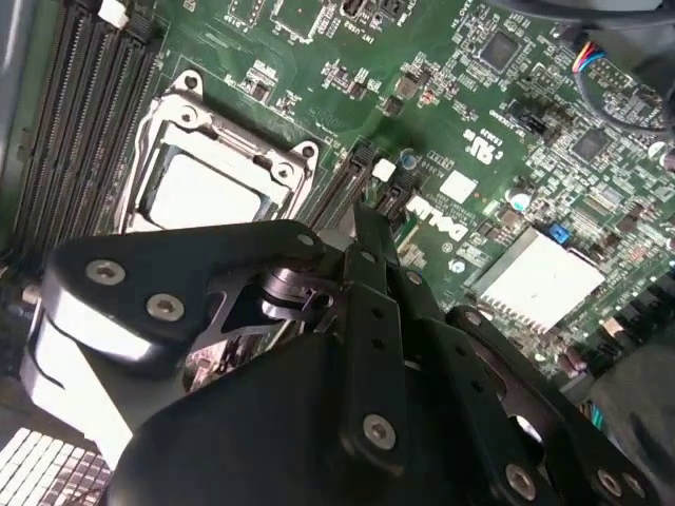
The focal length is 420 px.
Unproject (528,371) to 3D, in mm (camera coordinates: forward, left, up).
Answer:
(109, -51, -32)

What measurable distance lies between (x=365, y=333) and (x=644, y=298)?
200mm

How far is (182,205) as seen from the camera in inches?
7.61

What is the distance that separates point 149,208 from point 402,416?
16.9cm

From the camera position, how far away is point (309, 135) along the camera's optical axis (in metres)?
0.182

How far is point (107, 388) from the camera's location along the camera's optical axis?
0.068 meters

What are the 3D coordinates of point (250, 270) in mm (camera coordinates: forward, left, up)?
(101, 21, -5)

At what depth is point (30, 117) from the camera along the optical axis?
18.1 cm

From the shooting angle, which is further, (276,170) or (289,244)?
(276,170)

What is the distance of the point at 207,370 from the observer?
250mm

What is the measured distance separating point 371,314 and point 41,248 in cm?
20.0

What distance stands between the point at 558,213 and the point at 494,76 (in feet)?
0.239

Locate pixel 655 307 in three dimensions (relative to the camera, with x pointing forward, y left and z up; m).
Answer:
(0.210, -0.162, -0.029)

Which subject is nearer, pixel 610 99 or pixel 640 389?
pixel 610 99

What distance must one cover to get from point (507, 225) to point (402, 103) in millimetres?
76

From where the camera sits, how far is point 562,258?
7.76 inches

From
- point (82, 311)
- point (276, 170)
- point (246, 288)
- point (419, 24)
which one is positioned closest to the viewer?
point (82, 311)

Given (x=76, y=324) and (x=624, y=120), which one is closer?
(x=76, y=324)

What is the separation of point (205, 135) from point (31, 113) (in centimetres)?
7.8

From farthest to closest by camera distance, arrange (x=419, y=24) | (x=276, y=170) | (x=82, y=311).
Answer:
(x=276, y=170), (x=419, y=24), (x=82, y=311)

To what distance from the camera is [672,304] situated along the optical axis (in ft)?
0.670

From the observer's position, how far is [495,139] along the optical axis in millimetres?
180

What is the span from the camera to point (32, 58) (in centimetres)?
16.8
